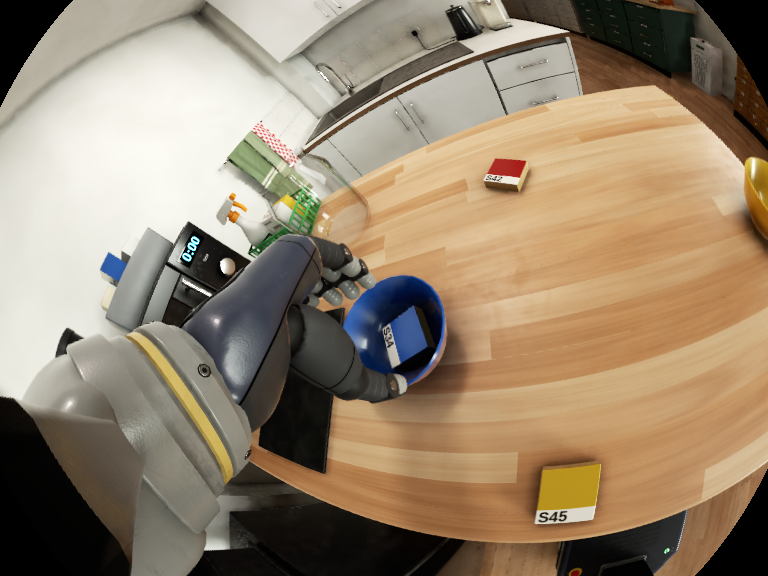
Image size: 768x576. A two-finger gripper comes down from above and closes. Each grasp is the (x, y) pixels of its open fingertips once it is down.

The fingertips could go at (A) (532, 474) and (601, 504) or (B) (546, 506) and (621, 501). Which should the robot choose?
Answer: A

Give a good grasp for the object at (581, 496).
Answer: [[528, 493], [605, 486]]

